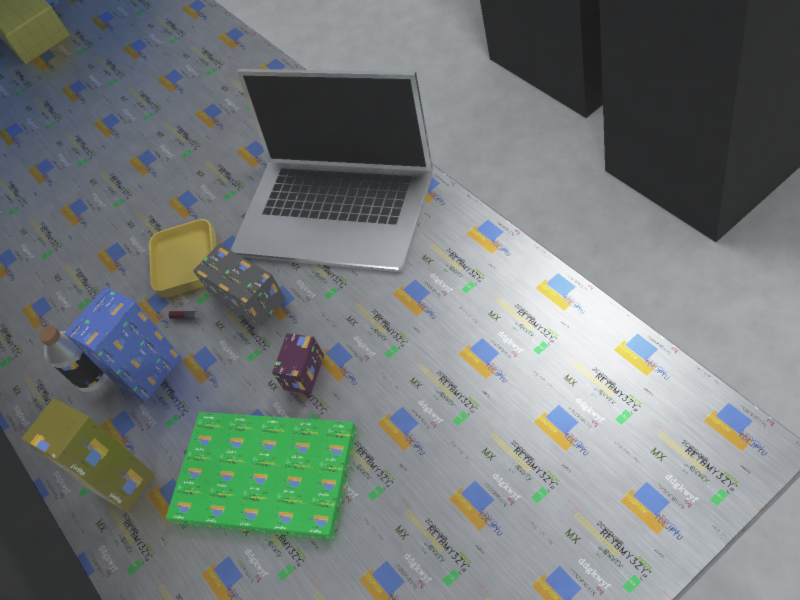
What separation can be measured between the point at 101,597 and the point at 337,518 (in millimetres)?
367

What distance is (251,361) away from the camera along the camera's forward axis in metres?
1.455

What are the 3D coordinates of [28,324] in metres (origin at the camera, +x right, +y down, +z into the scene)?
(-0.683, 0.045, 1.607)

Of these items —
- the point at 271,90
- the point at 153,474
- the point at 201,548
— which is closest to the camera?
the point at 201,548

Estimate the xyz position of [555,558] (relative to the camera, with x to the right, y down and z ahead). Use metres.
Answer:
(0.208, 0.346, 1.172)

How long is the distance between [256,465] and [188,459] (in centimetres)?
11.4

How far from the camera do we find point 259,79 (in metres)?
1.545

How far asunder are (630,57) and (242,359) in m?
1.211

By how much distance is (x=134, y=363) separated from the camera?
1398 mm

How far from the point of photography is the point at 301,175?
1649mm

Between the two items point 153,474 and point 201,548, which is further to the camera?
point 153,474

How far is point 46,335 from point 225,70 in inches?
30.23

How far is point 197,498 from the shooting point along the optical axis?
131.0cm

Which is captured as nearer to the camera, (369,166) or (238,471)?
(238,471)

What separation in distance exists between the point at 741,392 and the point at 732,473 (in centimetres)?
93.9

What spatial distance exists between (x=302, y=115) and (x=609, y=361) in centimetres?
70.0

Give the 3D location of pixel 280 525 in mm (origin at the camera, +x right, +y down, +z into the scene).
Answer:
(-172, 324, 1258)

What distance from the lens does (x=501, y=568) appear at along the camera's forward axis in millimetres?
1180

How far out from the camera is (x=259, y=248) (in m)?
1.572

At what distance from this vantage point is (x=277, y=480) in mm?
1298

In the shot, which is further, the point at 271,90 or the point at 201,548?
the point at 271,90

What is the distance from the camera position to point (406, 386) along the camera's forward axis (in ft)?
4.480

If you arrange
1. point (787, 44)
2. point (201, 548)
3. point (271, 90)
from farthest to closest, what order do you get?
point (787, 44) > point (271, 90) > point (201, 548)
